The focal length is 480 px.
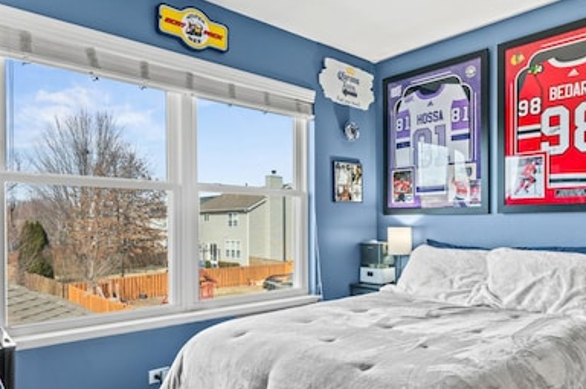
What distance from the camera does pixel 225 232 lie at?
332 centimetres

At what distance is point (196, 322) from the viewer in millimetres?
2998

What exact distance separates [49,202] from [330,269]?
2060 millimetres

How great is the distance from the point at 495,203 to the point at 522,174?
11.2 inches

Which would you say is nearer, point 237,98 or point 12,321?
point 12,321

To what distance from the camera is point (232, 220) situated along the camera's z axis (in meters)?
3.36

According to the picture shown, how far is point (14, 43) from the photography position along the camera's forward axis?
8.27 ft

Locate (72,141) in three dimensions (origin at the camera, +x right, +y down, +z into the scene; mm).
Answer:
(-1204, -280, 2784)

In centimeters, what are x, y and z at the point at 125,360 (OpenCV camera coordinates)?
(-95, 96, 273)

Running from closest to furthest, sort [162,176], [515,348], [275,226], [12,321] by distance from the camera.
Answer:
[515,348], [12,321], [162,176], [275,226]

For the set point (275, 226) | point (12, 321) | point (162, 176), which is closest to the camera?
point (12, 321)

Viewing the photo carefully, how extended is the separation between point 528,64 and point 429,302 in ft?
5.86

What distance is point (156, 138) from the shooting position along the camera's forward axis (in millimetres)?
3067

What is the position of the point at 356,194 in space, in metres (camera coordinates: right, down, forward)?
(0.55, 0.01, 4.07)

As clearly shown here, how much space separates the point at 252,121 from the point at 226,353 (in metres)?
1.99

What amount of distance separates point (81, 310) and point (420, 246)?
2.32 metres

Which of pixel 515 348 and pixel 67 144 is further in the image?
pixel 67 144

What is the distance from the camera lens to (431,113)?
387cm

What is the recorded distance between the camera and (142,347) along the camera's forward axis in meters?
2.80

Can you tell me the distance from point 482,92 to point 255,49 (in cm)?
167

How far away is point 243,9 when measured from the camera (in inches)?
132

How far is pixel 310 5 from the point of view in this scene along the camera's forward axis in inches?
130
